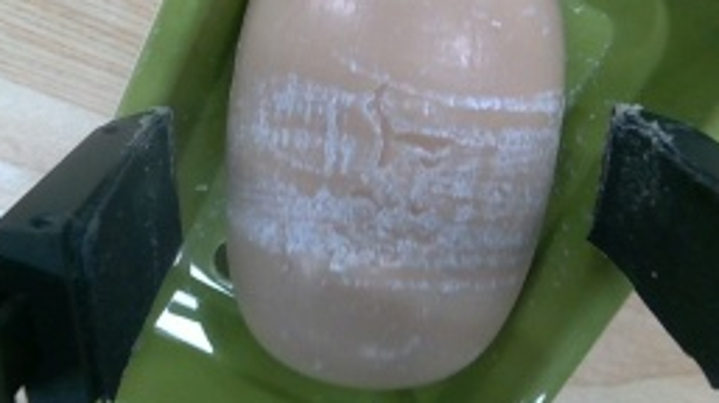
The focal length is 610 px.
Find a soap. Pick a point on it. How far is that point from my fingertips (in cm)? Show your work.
Where the fingertips would meet: pixel (402, 163), depth ≈ 11.2 cm
Soap: pixel (398, 102), depth ≈ 7.6 cm
Ahead = object depth − fingertip depth = 7.6 − 11.2 = -3.6 cm
Right of the fingertips ≈ -0.3 cm
Down from the fingertips ≈ -1.0 cm
Straight-line distance = √(ahead² + right² + down²) = √((-3.6)² + (-0.3)² + (-1.0)²) = 3.7 cm
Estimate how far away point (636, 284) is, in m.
0.085
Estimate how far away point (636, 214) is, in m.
0.084
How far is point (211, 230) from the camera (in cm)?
11.6
